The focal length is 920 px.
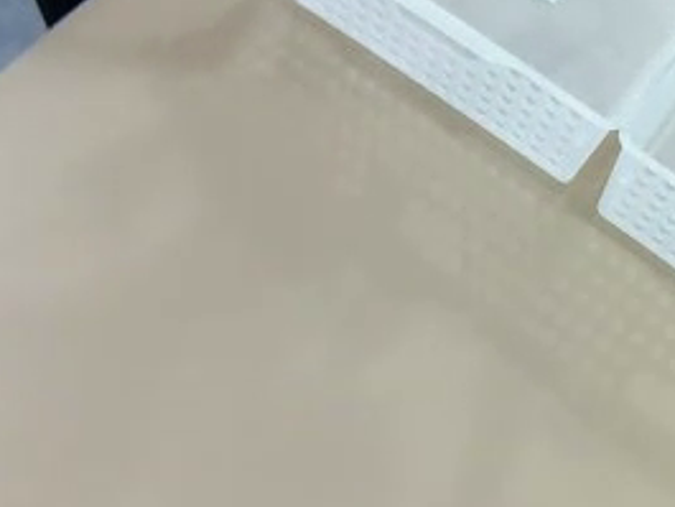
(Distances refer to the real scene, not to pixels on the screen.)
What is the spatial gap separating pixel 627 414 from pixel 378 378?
12.5cm

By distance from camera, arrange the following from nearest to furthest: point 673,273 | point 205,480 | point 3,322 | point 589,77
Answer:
point 205,480, point 3,322, point 673,273, point 589,77

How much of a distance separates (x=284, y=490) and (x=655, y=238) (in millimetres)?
230

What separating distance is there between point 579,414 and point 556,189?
0.126 m

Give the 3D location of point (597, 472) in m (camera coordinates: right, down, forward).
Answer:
(0.123, 0.105, 0.421)

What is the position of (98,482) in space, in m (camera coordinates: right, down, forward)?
(-0.112, 0.102, 0.407)

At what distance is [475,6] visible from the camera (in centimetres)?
53.9

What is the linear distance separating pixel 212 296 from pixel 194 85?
0.416 feet

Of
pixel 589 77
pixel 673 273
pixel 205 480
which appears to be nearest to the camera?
pixel 205 480

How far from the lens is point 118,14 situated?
0.524 m

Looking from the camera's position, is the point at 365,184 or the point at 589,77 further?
the point at 589,77

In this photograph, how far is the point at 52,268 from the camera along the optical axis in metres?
0.451

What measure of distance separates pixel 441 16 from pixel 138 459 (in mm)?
253

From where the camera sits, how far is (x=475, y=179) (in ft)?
1.604

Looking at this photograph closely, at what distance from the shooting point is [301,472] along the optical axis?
414mm

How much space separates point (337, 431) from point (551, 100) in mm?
188

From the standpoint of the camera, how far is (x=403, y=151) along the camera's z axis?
19.43 inches

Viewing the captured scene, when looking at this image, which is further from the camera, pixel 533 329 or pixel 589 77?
pixel 589 77

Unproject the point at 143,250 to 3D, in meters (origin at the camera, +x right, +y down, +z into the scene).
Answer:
(-0.097, -0.002, 0.458)

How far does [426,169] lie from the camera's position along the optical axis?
48.9 cm

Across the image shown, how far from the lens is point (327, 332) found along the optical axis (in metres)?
0.446

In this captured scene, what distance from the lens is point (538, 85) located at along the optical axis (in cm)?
43.2

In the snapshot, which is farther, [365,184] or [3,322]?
[365,184]
